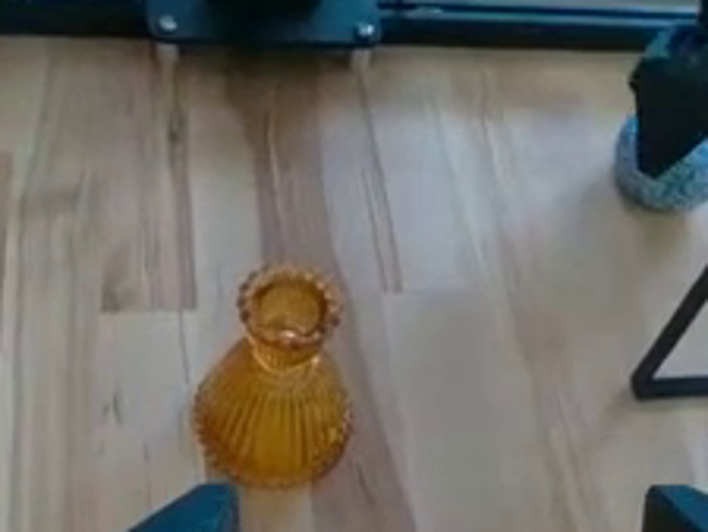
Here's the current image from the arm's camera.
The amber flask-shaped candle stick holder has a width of 2 inches.
